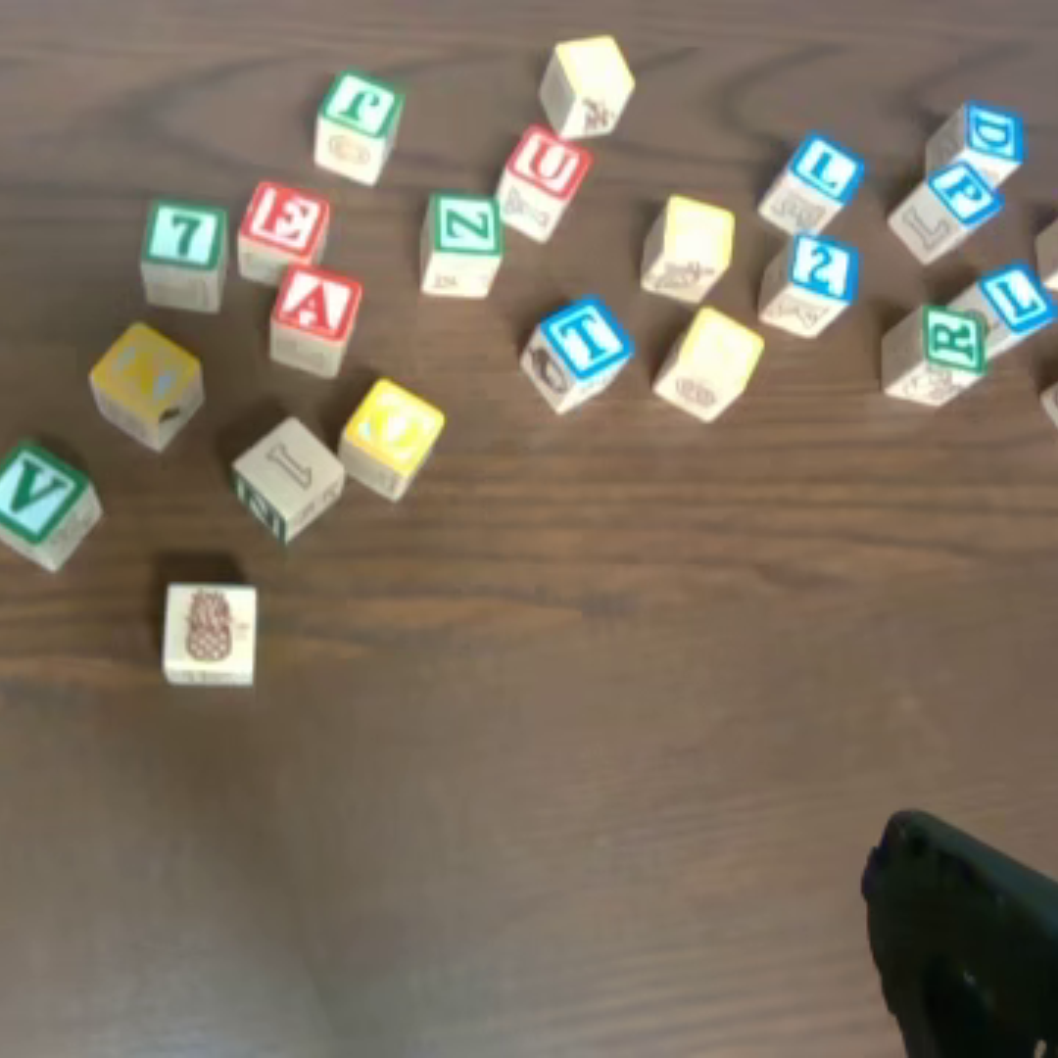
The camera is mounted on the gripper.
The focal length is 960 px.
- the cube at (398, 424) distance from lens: 14.2 inches.
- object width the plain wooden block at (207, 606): 1.2 inches.
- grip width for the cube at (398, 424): 1.3 inches.
